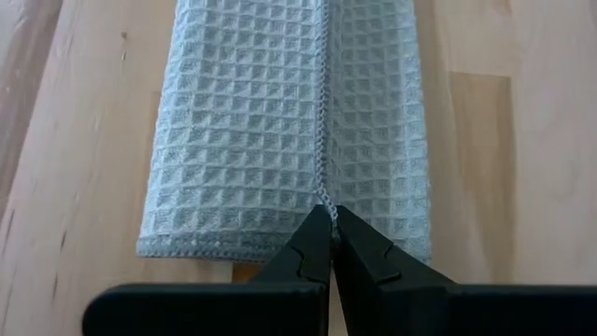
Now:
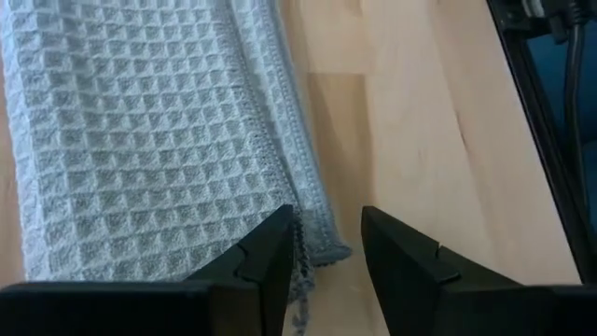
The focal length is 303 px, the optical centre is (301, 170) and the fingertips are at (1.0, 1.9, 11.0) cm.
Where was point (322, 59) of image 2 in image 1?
[465, 59]
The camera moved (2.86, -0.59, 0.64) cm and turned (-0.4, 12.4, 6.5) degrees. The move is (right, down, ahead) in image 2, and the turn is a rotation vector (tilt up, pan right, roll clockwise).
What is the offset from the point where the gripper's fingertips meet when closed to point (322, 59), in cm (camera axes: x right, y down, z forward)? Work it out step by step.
Same point in image 1: (465, 59)
Lens distortion: small
Without the rotation = (465, 59) rotated by (0.4, -12.4, -6.5) degrees = (376, 53)
Shift in x = 376 − 322 = 54 px
Pixels from centre = 376 − 301 = 75 px
Depth = (focal length × move right − pixels from centre × move ahead) ÷ shift = (303 × 2.86 − 75 × 0.64) ÷ 54 = (866.58 − 48) ÷ 54 = 818.58 ÷ 54 = 15.2 cm
Right of the camera = (x − centre x) × depth ÷ focal length = (322 − 301) × 15.2 ÷ 303 = 1.1 cm
Down from the camera = (y − centre y) × depth ÷ focal length = (59 − 170) × 15.2 ÷ 303 = -5.6 cm
Offset = (right, down, depth) − fingertips = (1.1, -5.6, 15.2) − (1.0, 1.9, 11.0) = (0.1, -7.5, 4.2) cm
Between the fingers? no
